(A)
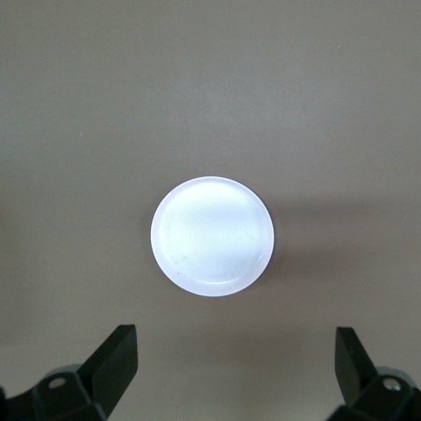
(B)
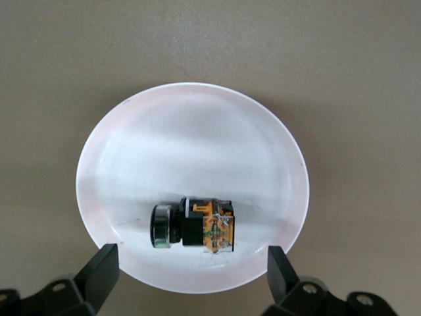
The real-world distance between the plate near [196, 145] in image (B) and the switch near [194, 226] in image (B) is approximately 6 cm.
